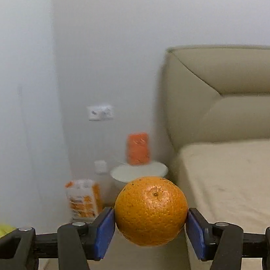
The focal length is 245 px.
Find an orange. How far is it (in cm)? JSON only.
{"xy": [150, 211], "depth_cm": 12.5}
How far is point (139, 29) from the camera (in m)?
1.422
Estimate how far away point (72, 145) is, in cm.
171.0
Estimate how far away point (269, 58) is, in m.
1.292
